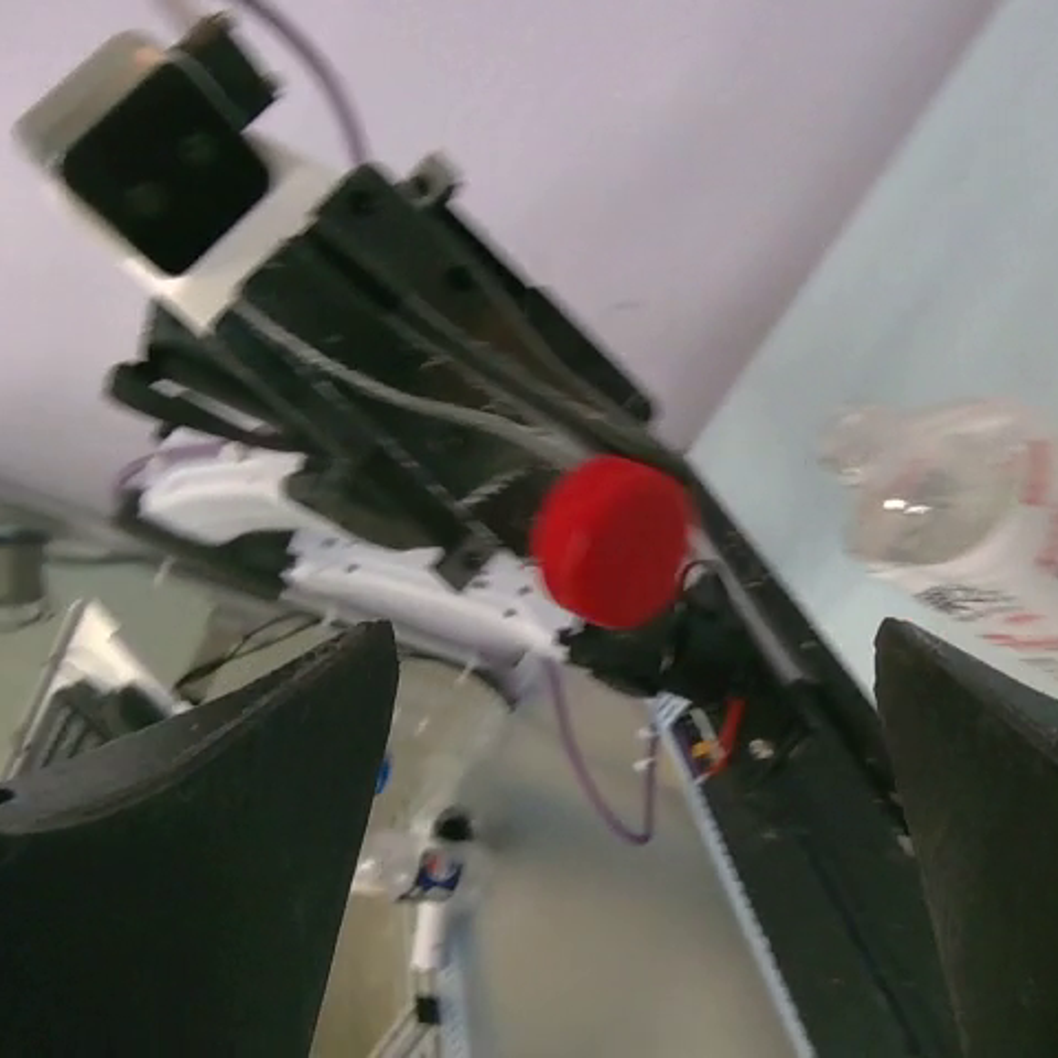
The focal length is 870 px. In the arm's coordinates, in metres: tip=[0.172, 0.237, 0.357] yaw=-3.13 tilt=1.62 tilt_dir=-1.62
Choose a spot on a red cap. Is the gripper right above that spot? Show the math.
Red cap: at (613, 523)
Spot straight below the gripper: right of the picture
Gap right in the picture ≈ 0.002 m
Gap up in the picture ≈ 0.020 m
Picture right, in the arm's axes = (cos(yaw), sin(yaw)) = (cos(-3.13), sin(-3.13)) = (-1.000, -0.012)
Picture up, in the arm's axes = (-sin(yaw), cos(yaw)) = (0.012, -1.000)
Move = gap right * picture right + gap up * picture up = 0.002 * (-1.000, -0.012) + 0.020 * (0.012, -1.000) = (-0.002, -0.020) m
Target = tip + move = (0.172, 0.237) + (-0.002, -0.020) = (0.170, 0.217) m
Distance to move = sqrt((-0.002)^2 + (-0.020)^2) = 0.02010 m
Lined up (within 0.02 m)? 0.02010 >= 0.02, so no
